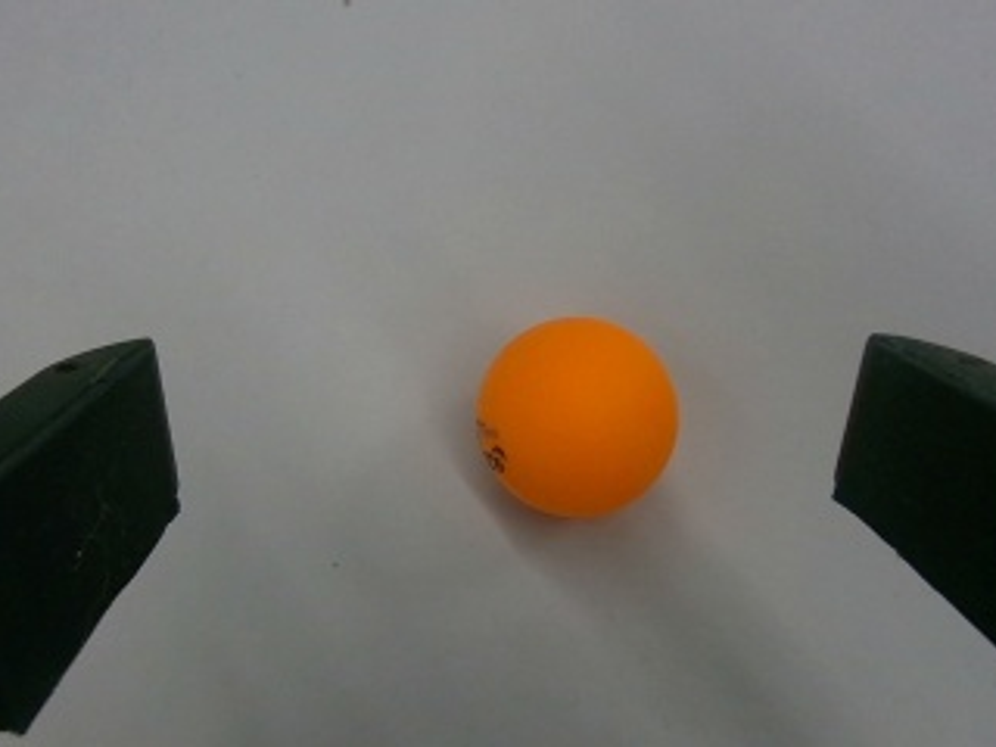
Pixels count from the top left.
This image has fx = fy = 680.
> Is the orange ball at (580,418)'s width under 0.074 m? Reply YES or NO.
YES.
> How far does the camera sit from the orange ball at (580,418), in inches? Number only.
4.9
